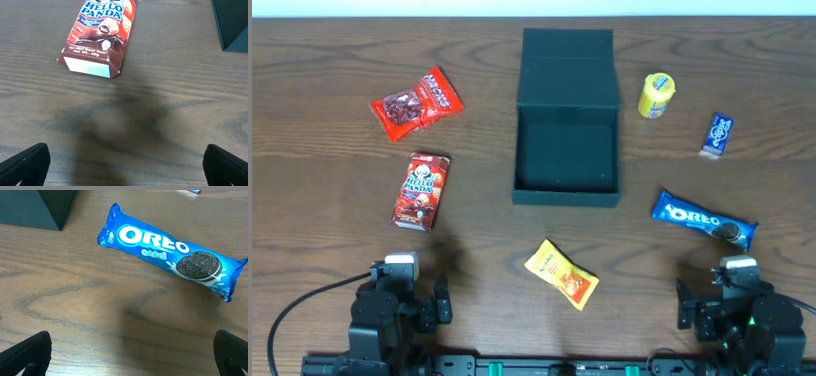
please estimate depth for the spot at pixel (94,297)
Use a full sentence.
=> The spot at pixel (94,297) lies at roughly 215 millimeters from the camera.
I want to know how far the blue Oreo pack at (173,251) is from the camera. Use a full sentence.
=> The blue Oreo pack at (173,251) sits 190 millimeters from the camera.
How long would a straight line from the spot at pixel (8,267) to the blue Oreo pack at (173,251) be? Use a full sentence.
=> The direct distance between the spot at pixel (8,267) and the blue Oreo pack at (173,251) works out to 221 millimeters.
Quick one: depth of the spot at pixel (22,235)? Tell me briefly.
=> The spot at pixel (22,235) sits 257 millimeters from the camera.
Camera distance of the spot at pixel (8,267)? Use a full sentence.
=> The spot at pixel (8,267) is at a depth of 236 millimeters.
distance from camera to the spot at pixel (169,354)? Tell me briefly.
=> The spot at pixel (169,354) sits 186 millimeters from the camera.
